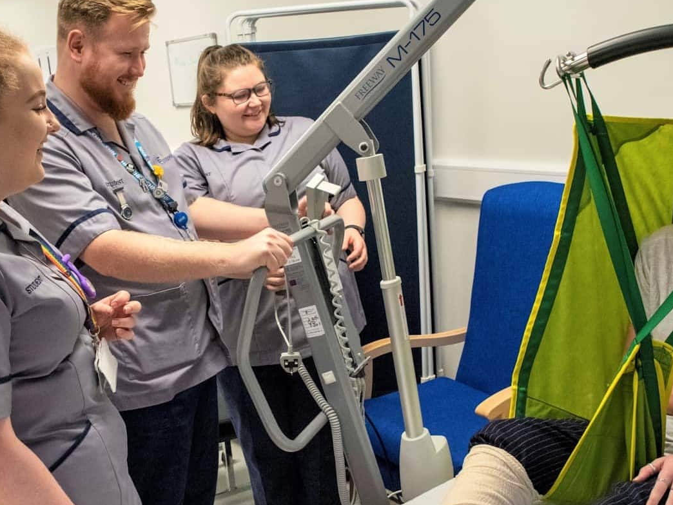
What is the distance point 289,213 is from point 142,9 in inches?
20.6

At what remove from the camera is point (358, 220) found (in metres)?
2.50

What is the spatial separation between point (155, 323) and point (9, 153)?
2.24 feet

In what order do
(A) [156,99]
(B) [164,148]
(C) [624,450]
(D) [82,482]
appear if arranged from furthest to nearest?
(A) [156,99] > (B) [164,148] > (C) [624,450] > (D) [82,482]

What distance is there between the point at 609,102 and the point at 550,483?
1371 mm

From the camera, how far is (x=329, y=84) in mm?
2883

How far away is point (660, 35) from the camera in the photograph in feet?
4.83

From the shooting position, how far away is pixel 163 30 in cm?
521

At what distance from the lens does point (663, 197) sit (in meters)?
1.87

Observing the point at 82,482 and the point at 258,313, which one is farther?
the point at 258,313

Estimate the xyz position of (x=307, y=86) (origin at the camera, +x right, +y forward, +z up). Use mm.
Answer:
(-104, 2899, 563)

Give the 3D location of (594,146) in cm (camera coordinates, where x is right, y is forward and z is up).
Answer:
(50, 170, 20)

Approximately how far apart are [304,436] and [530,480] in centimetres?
47

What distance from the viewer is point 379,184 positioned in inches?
60.2

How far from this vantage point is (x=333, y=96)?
2.90 meters

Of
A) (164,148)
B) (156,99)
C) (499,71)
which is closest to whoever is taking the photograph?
(164,148)

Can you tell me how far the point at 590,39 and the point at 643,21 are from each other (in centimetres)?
17

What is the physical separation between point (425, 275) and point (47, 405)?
194 cm

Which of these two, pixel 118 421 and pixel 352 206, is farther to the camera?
pixel 352 206

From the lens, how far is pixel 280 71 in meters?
2.91

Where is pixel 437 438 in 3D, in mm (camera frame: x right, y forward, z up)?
(214, 1783, -396)

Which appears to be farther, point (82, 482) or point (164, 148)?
point (164, 148)

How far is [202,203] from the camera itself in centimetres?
222
